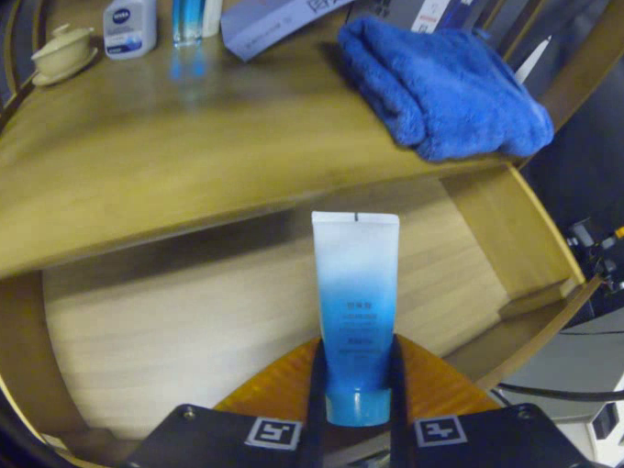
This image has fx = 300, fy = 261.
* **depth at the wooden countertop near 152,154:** 175mm.
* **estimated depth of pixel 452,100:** 172mm.
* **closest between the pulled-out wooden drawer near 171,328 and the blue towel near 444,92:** The blue towel.
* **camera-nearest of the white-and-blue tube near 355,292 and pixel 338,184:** The white-and-blue tube near 355,292.
